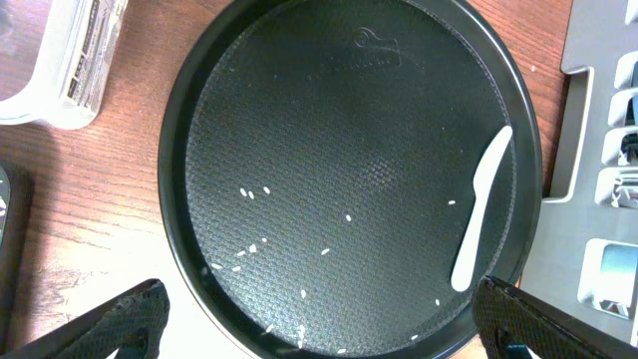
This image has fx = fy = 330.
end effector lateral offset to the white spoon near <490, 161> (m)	right by 0.17
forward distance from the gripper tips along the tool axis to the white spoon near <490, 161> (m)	0.23
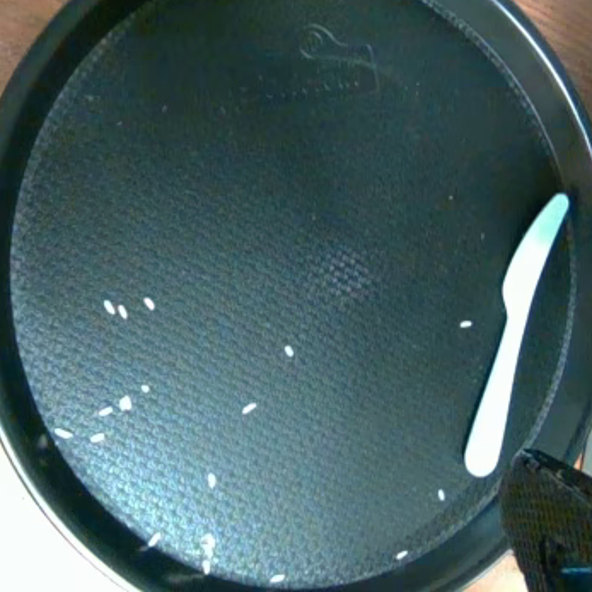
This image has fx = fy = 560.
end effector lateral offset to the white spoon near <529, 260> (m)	right by 0.17
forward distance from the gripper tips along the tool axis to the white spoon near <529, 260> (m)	0.23
